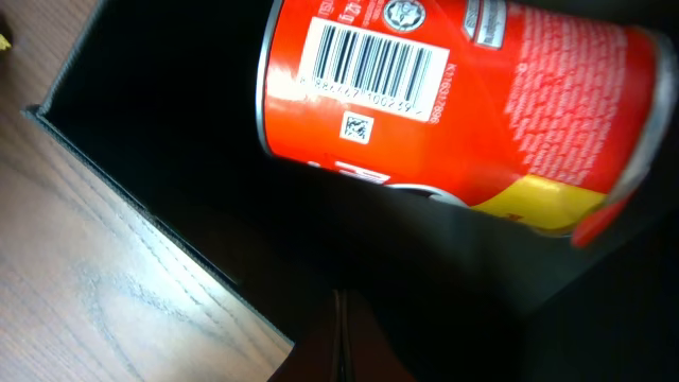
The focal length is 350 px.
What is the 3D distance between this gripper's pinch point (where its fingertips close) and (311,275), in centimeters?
4.8

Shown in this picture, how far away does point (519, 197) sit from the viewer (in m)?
0.093

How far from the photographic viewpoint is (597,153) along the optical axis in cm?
8.4

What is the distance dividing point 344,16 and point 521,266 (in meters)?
0.142

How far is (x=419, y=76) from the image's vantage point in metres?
0.087

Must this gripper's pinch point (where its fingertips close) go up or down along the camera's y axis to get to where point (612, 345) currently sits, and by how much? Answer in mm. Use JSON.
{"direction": "down", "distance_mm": 21}

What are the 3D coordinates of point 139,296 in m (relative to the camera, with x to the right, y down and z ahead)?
(-0.120, 0.065, 0.208)

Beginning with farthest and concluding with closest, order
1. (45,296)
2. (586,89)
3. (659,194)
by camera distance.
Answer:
(45,296) → (659,194) → (586,89)

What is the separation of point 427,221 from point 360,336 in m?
0.110

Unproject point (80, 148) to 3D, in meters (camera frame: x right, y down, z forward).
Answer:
(-0.075, -0.012, 0.100)

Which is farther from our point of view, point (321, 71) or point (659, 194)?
point (659, 194)

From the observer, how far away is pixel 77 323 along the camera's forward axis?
0.220m

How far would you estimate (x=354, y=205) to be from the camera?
170mm

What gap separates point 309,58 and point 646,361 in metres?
0.139

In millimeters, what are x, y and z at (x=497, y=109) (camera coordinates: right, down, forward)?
(40, -20, 86)

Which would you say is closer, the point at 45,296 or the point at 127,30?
the point at 127,30

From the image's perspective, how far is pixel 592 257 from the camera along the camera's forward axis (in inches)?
6.25

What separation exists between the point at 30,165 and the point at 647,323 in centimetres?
30.2

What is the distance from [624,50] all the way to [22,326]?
339 mm

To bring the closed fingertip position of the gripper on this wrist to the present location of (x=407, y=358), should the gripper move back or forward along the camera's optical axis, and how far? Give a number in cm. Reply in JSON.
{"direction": "forward", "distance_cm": 4.7}

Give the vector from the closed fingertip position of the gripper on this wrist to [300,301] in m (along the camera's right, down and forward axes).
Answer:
(-0.012, 0.005, 0.027)

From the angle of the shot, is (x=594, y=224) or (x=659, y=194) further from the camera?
(x=659, y=194)

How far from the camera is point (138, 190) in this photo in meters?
0.106

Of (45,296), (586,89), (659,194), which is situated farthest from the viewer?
(45,296)

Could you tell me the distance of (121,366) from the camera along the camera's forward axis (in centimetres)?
22.3

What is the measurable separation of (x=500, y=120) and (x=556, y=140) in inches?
0.57

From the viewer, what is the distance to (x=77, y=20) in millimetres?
173
